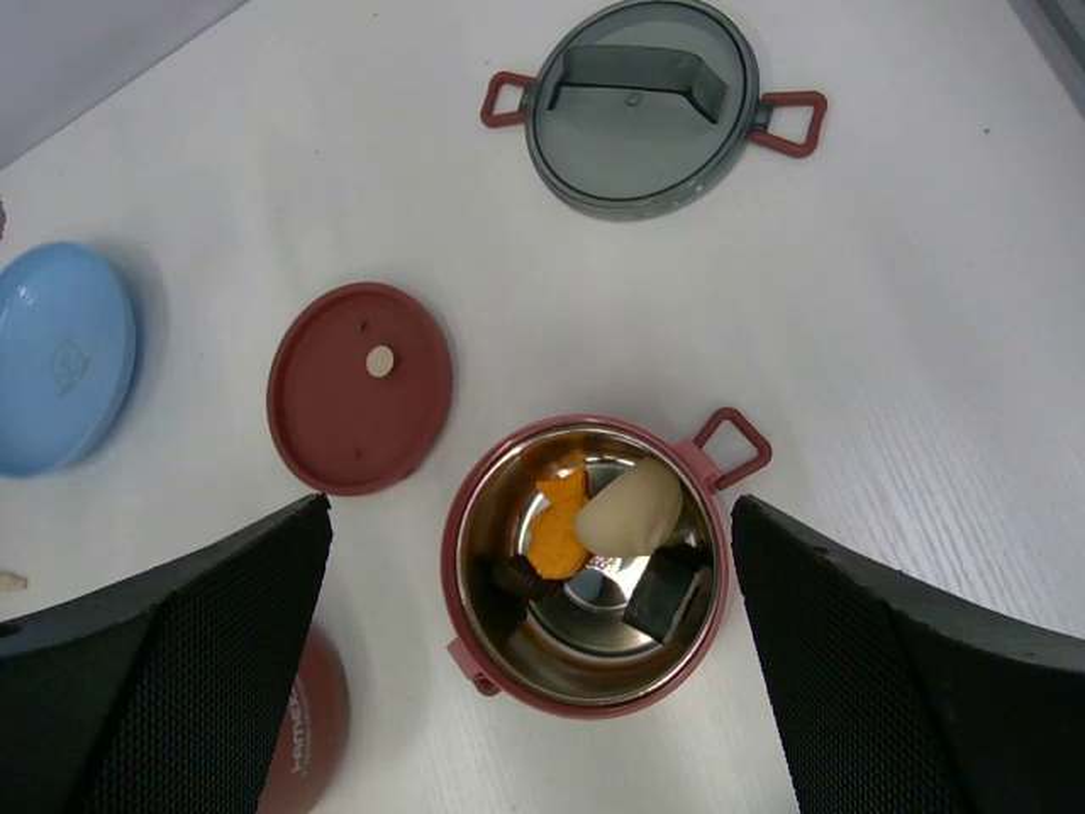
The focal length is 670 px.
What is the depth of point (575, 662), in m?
0.356
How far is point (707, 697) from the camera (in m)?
0.351
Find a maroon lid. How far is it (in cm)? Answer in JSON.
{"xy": [351, 428], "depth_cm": 45.0}
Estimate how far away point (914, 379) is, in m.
0.340
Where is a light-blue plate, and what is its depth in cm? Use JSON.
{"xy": [65, 306], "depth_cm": 56.3}
